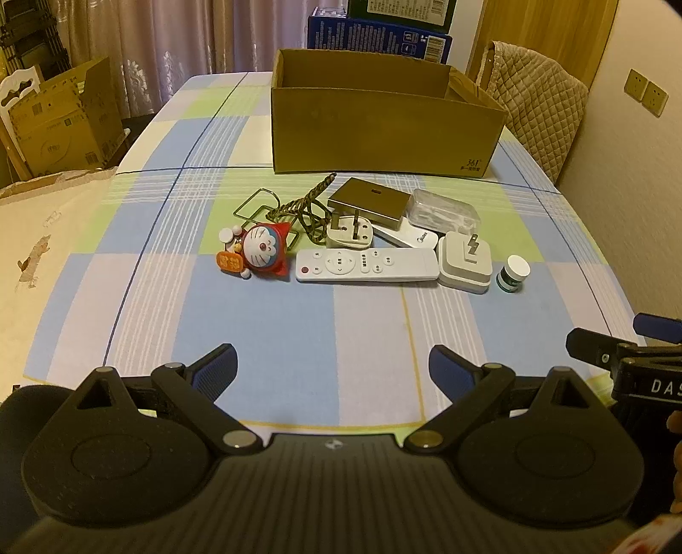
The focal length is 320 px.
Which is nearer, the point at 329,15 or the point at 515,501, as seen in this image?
the point at 515,501

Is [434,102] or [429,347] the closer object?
[429,347]

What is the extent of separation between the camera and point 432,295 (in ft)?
1.051

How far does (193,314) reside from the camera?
11.18 inches

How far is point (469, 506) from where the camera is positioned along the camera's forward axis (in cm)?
4.0

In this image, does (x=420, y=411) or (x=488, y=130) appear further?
(x=488, y=130)

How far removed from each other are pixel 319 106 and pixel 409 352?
11.71 inches

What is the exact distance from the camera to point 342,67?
0.490m

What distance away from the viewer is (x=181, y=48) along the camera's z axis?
119.5 centimetres

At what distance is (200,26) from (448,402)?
1.749 metres

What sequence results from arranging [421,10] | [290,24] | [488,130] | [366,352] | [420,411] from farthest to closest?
[290,24], [421,10], [488,130], [366,352], [420,411]

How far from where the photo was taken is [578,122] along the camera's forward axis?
2.392 ft

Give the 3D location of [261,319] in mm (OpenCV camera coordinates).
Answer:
(-67, 45, 289)

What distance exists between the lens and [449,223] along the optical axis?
0.355m

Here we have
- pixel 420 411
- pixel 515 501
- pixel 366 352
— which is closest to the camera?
pixel 515 501

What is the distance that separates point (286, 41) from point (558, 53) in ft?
3.978

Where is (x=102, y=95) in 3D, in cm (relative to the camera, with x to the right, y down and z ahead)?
(-88.5, -67.4, 83.7)

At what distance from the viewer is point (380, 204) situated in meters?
0.371

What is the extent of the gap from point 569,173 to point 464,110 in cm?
86.9

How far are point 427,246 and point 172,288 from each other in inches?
10.97

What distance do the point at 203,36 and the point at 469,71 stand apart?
126.6 centimetres

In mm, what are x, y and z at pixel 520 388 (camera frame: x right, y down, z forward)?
(57, 36, 81)

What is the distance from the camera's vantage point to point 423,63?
48.9cm
